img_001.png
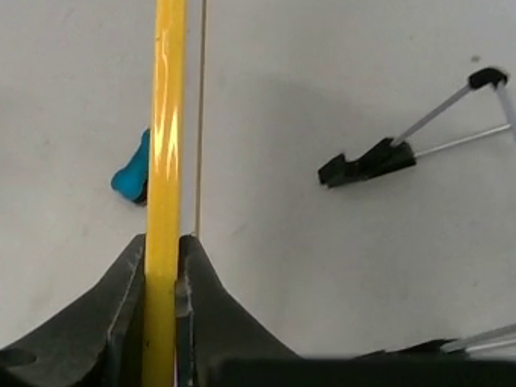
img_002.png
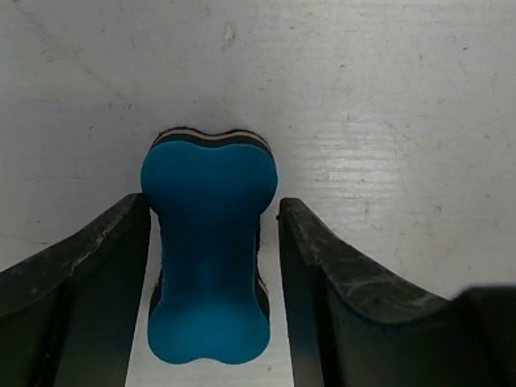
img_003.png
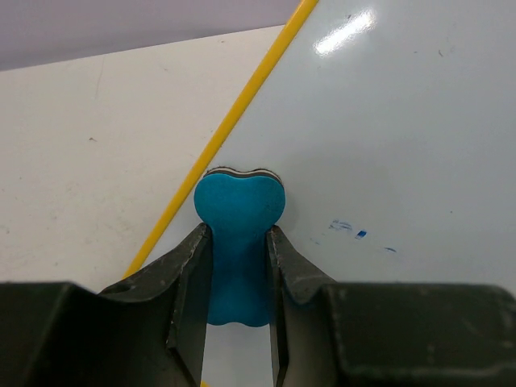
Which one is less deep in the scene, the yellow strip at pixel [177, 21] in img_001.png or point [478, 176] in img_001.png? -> The closer one is the yellow strip at pixel [177, 21] in img_001.png.
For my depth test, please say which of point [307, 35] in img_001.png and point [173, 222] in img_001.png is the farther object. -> I'd go with point [307, 35] in img_001.png.
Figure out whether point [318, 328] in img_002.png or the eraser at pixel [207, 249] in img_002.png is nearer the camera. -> Pretty sure it's point [318, 328] in img_002.png.
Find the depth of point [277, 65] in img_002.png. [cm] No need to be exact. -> That's 15 cm.
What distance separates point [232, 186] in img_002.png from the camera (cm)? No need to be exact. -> Estimated at 14 cm.
